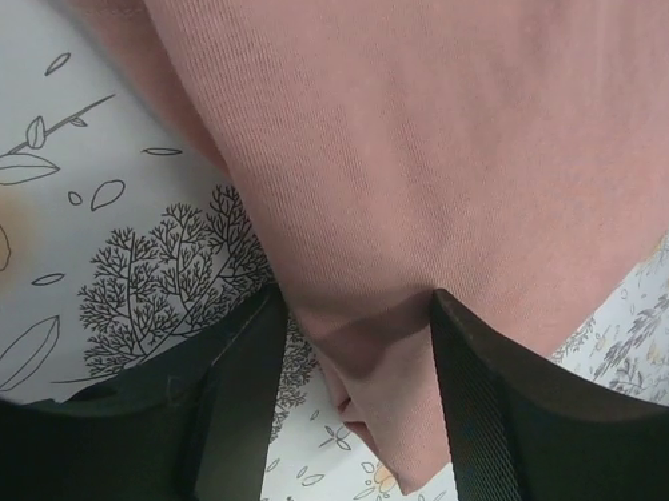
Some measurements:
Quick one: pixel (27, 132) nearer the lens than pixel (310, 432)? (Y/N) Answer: Y
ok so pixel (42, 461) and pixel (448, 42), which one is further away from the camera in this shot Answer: That's pixel (448, 42).
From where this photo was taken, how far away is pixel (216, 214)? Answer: Roughly 5.2 inches.
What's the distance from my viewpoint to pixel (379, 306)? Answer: 5.7 inches.
